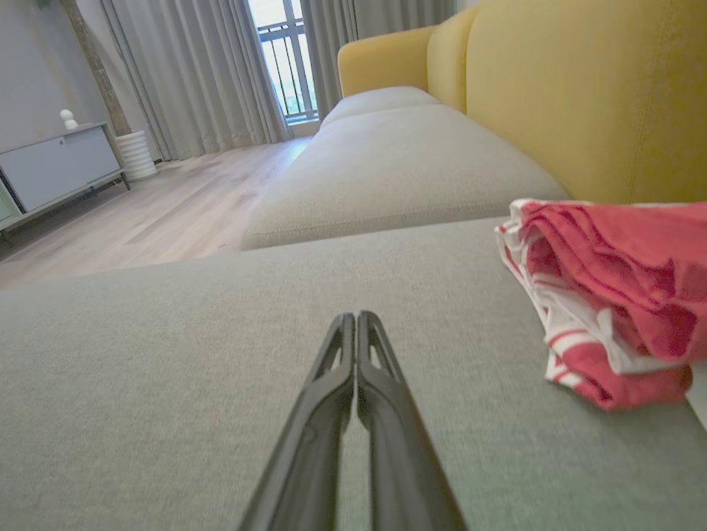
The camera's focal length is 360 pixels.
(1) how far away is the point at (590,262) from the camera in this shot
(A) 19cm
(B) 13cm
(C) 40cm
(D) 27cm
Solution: A
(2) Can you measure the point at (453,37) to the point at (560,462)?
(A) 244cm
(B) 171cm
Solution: B
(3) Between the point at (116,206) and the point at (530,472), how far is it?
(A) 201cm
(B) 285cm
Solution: B
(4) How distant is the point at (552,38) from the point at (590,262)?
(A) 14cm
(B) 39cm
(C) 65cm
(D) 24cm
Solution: C
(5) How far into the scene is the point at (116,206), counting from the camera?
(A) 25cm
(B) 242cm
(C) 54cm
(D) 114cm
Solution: B
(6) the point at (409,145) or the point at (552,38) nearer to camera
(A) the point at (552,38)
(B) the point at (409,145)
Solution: A
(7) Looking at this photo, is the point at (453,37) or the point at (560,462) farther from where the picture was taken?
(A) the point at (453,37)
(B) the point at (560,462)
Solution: A
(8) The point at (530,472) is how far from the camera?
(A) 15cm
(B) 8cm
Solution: A
